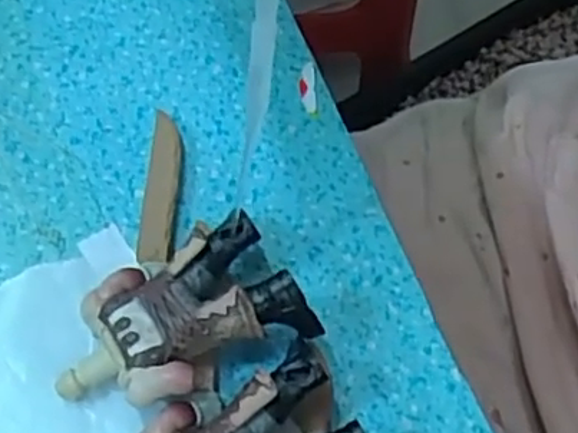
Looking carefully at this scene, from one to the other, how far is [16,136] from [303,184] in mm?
81

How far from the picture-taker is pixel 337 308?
217 mm

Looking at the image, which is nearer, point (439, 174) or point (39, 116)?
point (39, 116)

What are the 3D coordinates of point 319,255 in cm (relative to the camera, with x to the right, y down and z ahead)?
(0.8, 1.0, 22.3)

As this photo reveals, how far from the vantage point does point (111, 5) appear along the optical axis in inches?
9.75

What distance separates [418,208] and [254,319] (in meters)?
0.205

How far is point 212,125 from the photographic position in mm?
236

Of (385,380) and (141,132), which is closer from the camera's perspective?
(385,380)

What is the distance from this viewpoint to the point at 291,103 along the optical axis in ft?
0.791

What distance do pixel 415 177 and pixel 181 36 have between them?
0.581 feet

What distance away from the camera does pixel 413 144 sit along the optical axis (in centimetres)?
41.1

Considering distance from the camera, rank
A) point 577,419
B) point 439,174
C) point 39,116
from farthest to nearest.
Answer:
point 439,174 > point 577,419 > point 39,116

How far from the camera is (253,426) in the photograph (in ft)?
0.604

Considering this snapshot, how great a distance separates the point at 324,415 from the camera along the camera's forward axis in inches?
7.94

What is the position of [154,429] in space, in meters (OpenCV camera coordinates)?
(-0.030, 0.048, 0.186)

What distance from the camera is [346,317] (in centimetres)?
21.6

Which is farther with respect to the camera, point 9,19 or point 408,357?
point 9,19

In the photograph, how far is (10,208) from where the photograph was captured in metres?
0.219

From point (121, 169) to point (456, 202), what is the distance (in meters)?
0.195

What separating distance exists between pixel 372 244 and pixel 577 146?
18.0 cm

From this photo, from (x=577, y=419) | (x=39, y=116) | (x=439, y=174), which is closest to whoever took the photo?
(x=39, y=116)

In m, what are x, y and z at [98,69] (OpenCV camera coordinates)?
(-0.055, -0.043, 0.239)

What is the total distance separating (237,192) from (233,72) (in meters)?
0.038
